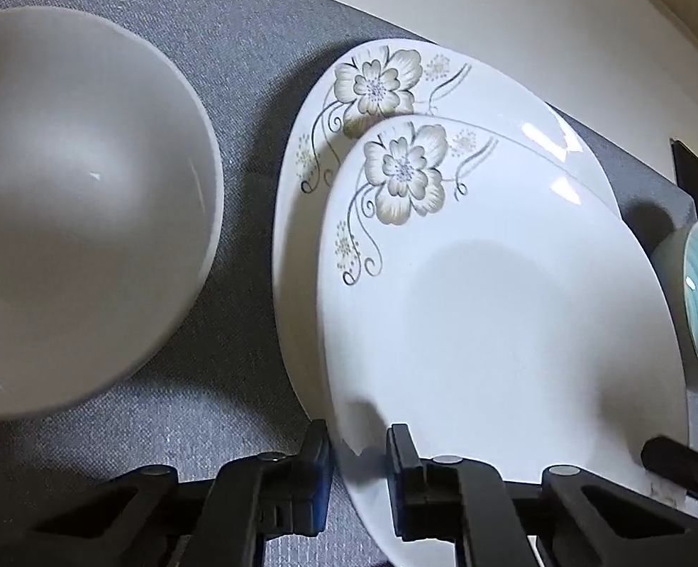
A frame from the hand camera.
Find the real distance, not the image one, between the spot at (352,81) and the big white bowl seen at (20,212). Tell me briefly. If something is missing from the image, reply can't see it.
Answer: About 5.3 in apart.
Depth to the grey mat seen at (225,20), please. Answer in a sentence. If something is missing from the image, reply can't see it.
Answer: Its depth is about 8.3 in.
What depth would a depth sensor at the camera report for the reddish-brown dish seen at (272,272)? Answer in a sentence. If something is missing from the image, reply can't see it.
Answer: can't see it
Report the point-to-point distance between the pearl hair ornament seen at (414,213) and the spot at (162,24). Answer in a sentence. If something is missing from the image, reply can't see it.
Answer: can't see it
